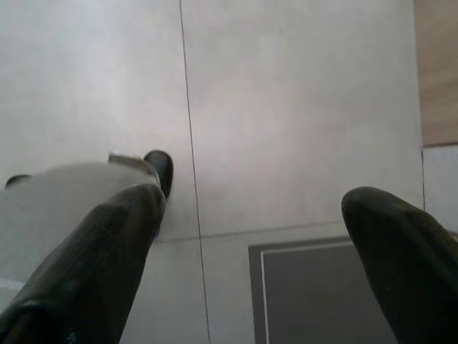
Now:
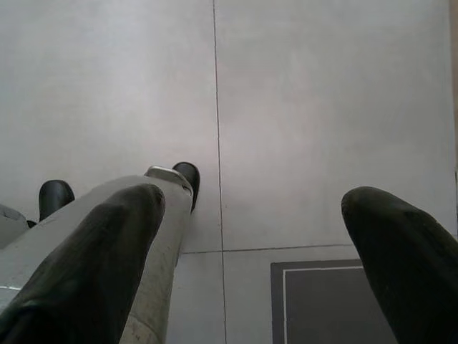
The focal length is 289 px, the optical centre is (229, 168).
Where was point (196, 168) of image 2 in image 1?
[168, 155]
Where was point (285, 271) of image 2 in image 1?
[262, 253]
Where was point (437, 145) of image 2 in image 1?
[403, 123]
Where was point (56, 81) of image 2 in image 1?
[15, 70]
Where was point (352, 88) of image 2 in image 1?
[320, 70]
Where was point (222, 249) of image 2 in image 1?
[200, 236]
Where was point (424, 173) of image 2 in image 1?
[392, 150]
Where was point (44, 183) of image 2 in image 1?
[9, 178]
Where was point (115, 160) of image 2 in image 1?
[85, 152]
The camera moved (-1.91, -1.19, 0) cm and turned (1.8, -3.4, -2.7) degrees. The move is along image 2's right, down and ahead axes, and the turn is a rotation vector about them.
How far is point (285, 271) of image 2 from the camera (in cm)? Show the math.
Match in image 1: (262, 253)
Lens distortion: small
Without the rotation = (262, 253) rotated by (-1.8, 3.4, 2.7) degrees = (276, 266)
Parallax in x = 276 - 285 = -9 px, too small to triangulate
Depth by eye ≈ 62.8 cm
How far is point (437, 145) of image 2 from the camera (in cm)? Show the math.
Match in image 1: (403, 123)
Lens distortion: small
Without the rotation = (403, 123) rotated by (-1.8, 3.4, 2.7) degrees = (428, 140)
Parallax in x = 428 - 437 = -9 px, too small to triangulate
Depth by eye ≈ 62.2 cm
